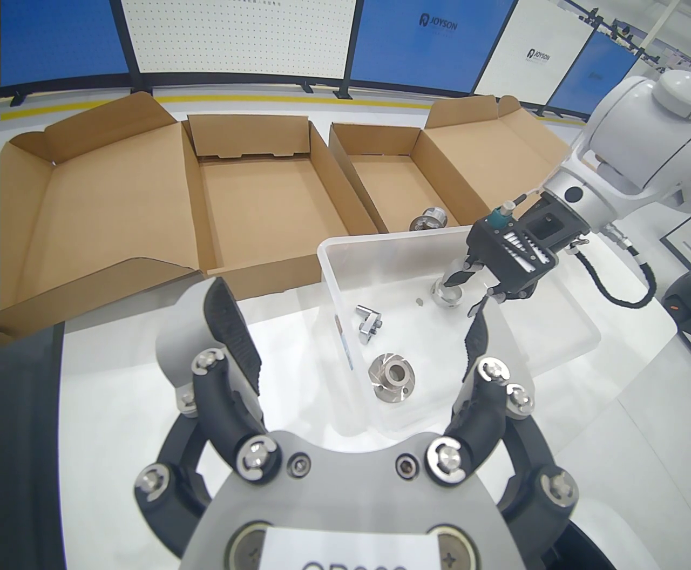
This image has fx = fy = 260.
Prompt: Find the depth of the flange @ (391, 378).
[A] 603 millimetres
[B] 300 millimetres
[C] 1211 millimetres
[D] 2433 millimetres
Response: B

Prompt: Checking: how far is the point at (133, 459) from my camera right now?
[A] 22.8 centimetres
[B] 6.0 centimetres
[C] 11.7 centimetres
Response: A

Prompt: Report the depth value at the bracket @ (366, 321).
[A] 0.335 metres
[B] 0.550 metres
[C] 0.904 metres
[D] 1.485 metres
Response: A

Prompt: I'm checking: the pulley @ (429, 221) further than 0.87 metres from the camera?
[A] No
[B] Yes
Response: A

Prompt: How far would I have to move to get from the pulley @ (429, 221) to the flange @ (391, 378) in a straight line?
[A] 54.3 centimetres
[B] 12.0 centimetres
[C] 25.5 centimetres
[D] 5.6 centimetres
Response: C

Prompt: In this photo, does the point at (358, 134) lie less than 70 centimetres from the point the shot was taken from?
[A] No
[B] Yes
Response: B

